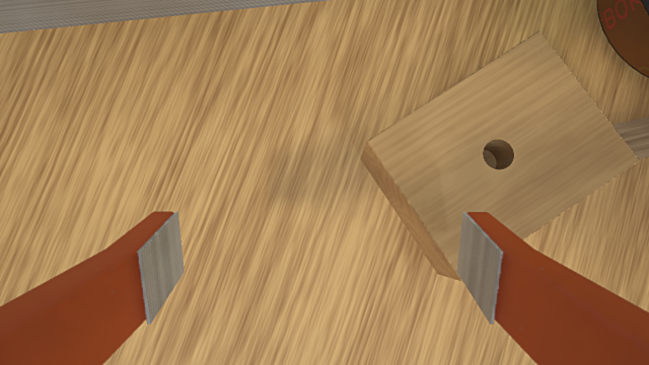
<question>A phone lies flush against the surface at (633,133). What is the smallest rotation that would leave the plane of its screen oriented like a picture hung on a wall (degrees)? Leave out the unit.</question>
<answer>90</answer>
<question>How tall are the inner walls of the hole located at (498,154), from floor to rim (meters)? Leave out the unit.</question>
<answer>0.02</answer>
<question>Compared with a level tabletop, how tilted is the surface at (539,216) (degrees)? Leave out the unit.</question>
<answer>0</answer>
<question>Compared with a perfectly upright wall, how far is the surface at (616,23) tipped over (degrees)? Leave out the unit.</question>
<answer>0</answer>
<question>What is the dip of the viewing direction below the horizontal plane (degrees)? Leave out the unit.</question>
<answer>82</answer>
